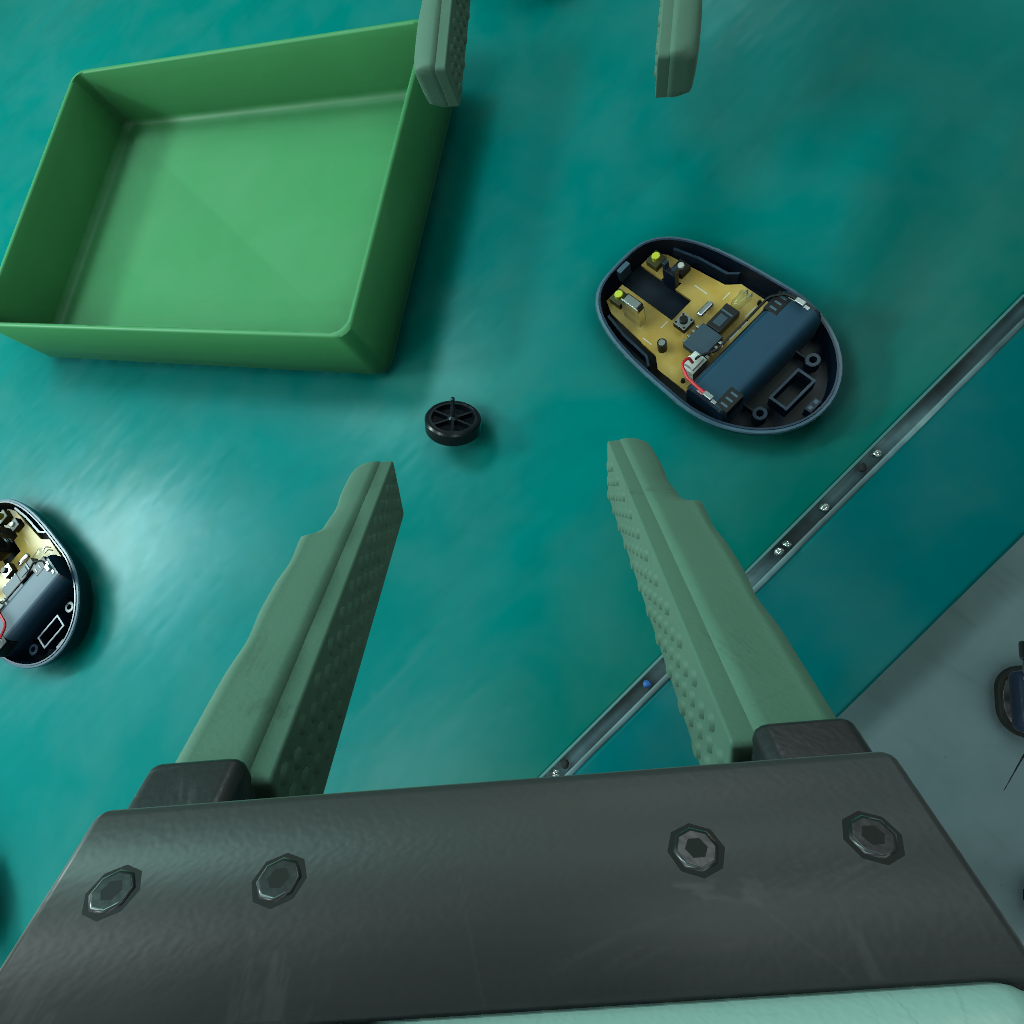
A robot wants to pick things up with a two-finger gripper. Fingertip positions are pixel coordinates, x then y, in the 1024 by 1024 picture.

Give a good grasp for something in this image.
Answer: [[423, 464], [493, 392]]

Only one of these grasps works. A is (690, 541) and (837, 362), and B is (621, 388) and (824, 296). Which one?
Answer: B

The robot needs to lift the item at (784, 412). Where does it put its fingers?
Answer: [[639, 415], [786, 262]]

